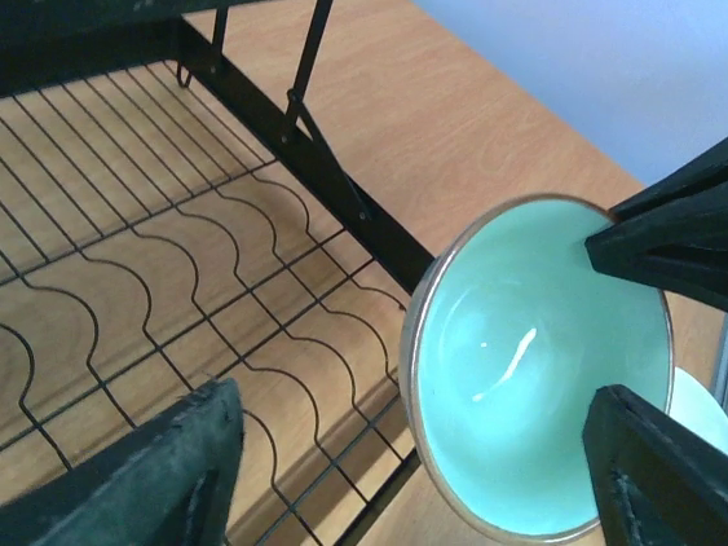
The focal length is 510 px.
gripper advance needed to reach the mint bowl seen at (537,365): 95 mm
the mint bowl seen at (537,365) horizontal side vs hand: right
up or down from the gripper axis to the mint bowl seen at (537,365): down
